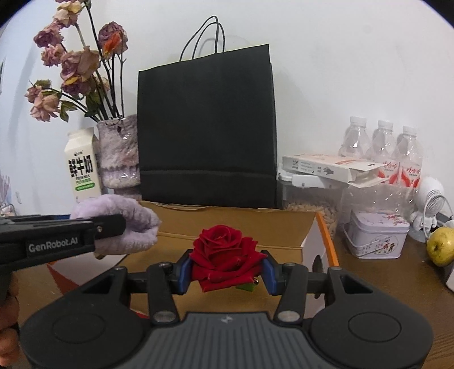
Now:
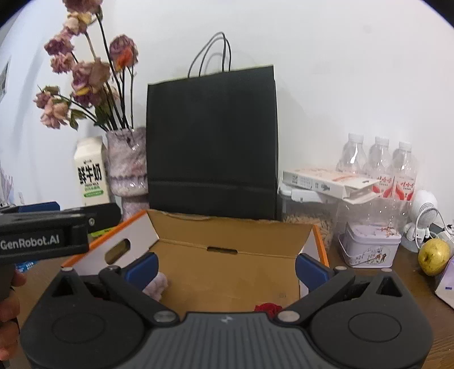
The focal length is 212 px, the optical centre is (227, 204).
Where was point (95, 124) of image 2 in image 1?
[86, 115]
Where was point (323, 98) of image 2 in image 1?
[323, 81]
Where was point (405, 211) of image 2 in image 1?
[411, 198]
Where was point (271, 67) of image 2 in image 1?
[266, 46]
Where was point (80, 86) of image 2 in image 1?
[69, 75]
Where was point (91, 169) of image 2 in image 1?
[82, 161]
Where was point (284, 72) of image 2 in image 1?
[280, 55]
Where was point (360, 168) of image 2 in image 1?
[364, 153]
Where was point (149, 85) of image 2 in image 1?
[140, 72]
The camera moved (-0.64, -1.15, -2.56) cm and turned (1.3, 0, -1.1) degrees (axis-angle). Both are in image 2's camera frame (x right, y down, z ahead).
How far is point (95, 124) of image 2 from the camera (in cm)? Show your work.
Same point in image 1: (86, 115)
Lens distortion: too large to triangulate
Depth ≈ 38.2 cm
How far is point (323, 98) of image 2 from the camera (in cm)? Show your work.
Same point in image 1: (323, 81)
Lens distortion: too large to triangulate
Depth ≈ 35.8 cm
